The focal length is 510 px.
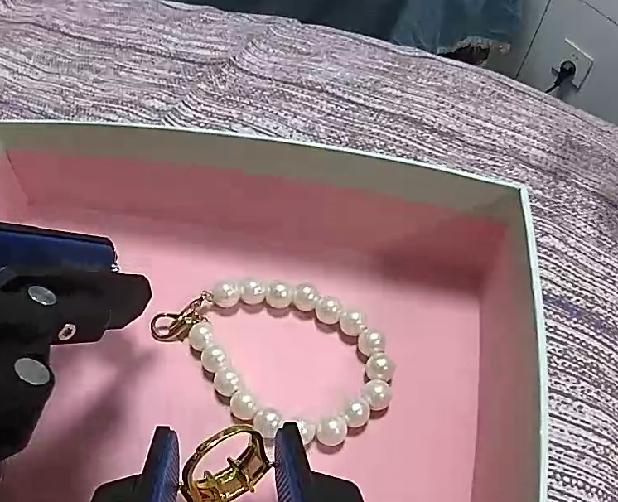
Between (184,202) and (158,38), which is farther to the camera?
(158,38)

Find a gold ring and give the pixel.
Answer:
(223, 480)

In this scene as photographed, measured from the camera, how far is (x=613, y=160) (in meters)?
0.256

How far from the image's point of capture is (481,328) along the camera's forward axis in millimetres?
174

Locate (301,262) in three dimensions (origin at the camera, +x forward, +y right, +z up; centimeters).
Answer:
(18.8, -0.3, -0.4)

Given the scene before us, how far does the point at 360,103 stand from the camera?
263 mm

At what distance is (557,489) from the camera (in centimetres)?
13.7

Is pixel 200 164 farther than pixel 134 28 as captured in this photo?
No

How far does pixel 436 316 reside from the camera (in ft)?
0.589

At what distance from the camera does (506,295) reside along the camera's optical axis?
0.153 m

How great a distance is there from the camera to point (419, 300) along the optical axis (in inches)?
7.23

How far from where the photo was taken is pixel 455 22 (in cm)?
77.7

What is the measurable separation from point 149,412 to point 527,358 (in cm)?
11.4

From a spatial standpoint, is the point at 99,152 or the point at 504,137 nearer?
the point at 99,152

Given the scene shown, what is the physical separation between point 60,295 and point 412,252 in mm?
121

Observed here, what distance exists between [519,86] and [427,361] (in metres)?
0.220

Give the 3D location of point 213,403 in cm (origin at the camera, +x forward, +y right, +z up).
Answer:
(15.3, -3.0, -4.8)

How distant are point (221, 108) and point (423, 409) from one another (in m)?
0.174
